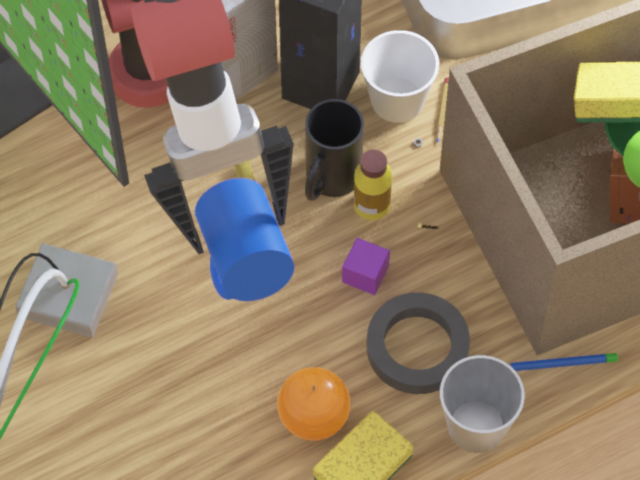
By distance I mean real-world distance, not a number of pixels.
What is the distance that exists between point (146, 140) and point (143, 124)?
0.89 inches

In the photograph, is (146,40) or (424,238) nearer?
(146,40)

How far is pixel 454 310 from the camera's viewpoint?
2.257m

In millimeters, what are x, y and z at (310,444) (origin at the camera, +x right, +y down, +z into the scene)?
(-10, 223, 2208)

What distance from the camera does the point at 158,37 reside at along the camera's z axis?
5.717 feet

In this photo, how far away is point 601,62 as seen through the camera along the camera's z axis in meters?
2.279

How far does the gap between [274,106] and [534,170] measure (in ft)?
1.045

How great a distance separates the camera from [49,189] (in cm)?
235.9

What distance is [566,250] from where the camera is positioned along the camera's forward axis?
6.796 feet

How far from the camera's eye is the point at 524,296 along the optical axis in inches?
87.36

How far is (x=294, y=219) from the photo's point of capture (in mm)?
2340

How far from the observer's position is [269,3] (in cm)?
230.1

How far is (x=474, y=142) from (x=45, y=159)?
0.526m

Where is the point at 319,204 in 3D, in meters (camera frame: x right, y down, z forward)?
(-0.001, -0.041, 2.349)

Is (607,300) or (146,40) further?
(607,300)

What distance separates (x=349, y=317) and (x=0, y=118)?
485 mm
